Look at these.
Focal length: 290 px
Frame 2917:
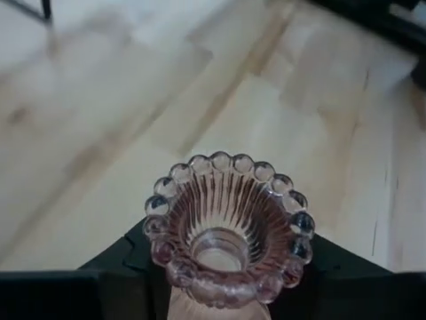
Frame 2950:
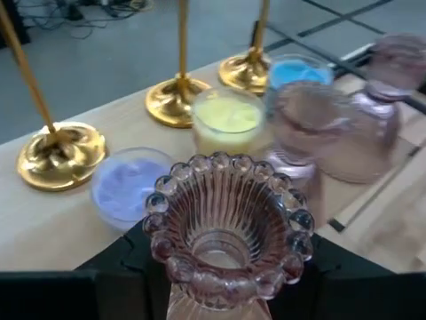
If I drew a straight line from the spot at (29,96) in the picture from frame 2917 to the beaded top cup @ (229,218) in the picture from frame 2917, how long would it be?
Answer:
212 millimetres.
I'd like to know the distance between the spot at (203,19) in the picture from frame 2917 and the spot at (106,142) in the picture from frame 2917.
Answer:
245 millimetres.
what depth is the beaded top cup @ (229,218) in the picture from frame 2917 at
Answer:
91 millimetres.
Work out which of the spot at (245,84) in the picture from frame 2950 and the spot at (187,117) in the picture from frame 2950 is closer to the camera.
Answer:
The spot at (187,117) in the picture from frame 2950.
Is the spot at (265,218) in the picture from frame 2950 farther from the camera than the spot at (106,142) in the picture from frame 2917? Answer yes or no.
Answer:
No.
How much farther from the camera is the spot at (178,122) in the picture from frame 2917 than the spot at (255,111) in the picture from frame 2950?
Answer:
41 millimetres.
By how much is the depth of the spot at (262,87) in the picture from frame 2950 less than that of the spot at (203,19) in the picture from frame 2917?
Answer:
89 millimetres.
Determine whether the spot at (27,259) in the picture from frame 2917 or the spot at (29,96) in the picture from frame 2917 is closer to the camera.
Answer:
The spot at (27,259) in the picture from frame 2917.
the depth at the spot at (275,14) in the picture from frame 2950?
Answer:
2735 millimetres.
